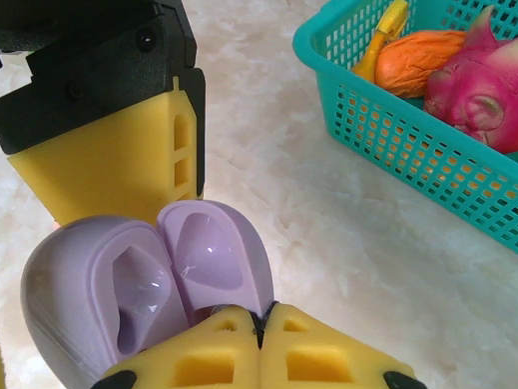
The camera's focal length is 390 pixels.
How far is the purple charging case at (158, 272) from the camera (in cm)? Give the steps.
Physical size ≈ 5.0 cm
Edge pixels: (30, 331), (254, 229)
Size in pixels = √((254 − 30)² + (331 − 229)²) = 246 px
Distance = focal length × physical size / size in pixels = 390 × 5.0 / 246 = 7.9 cm
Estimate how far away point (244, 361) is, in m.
0.07
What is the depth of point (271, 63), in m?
0.44
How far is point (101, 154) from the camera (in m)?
0.12
